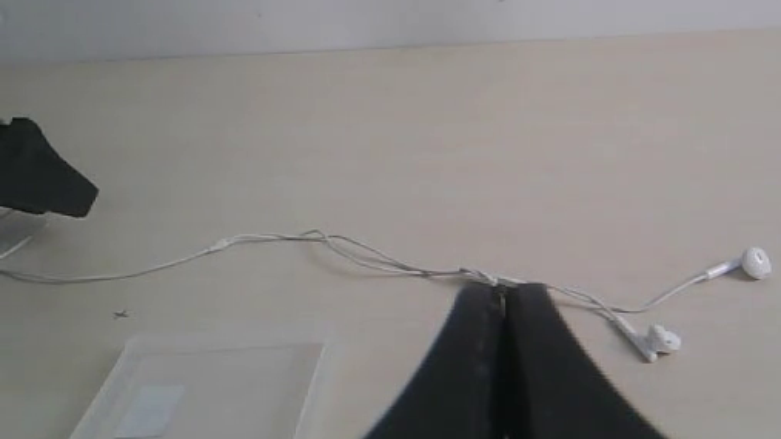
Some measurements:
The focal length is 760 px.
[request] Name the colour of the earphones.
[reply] The earphones are white.
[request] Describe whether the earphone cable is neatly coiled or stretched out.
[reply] The cable is stretched out loosely across the surface, with its strands twisted together in places.
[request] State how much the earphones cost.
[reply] Can't tell from the photo.
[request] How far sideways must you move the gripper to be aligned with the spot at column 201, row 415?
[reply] For the fingers to line up with the spot at column 201, row 415, the hand should shift 14.0 cm to the left.
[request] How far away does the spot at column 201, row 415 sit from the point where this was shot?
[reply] Along the camera's viewing axis, the spot at column 201, row 415 is 37.2 cm out.
